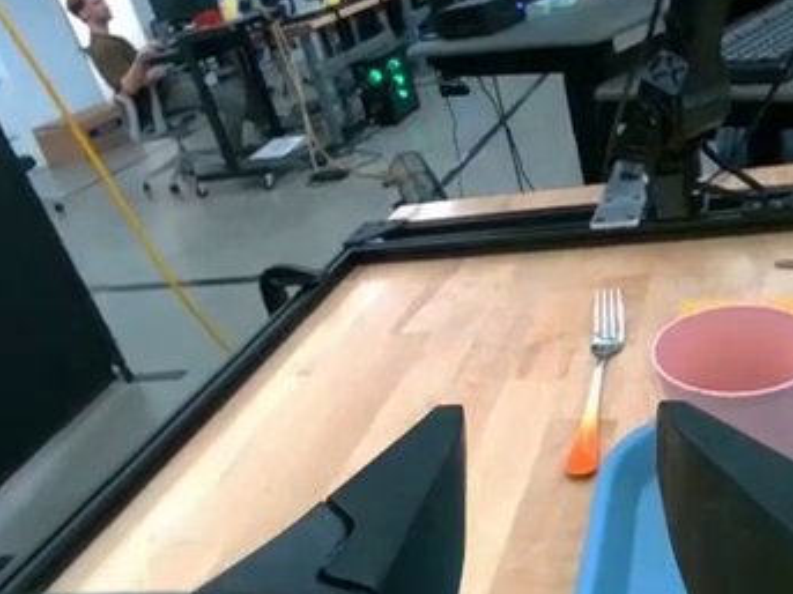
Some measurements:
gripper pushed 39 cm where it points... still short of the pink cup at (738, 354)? No
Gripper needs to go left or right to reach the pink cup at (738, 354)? Right!
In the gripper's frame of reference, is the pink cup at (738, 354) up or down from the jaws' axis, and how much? Down by 11.2 cm
